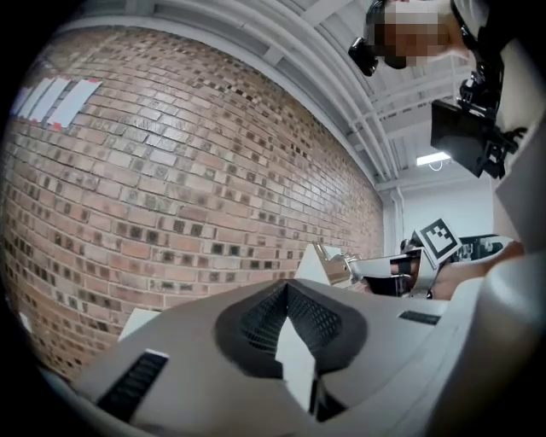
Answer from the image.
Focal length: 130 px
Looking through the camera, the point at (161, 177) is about 37.9 centimetres away.
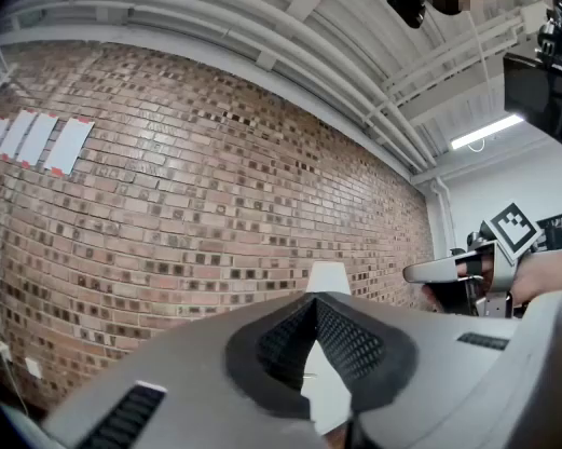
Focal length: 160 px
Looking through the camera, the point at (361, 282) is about 114.0 centimetres away.
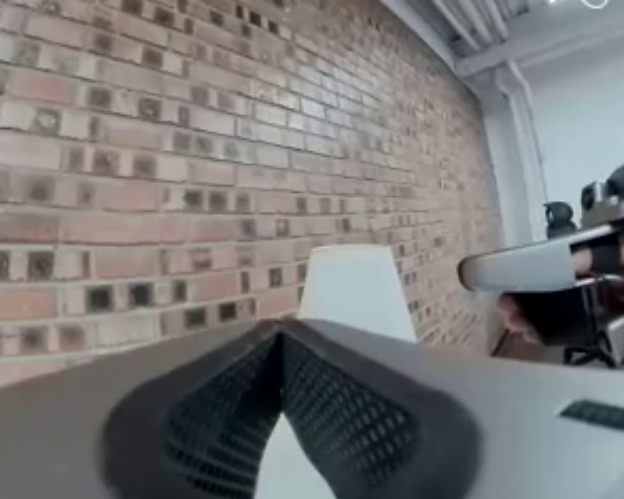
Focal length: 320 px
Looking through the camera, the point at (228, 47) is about 65.8 centimetres away.
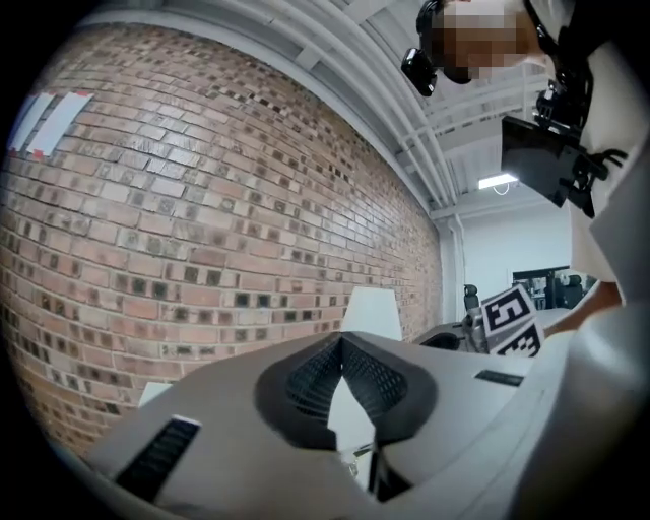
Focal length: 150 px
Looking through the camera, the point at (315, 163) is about 71.5 centimetres away.
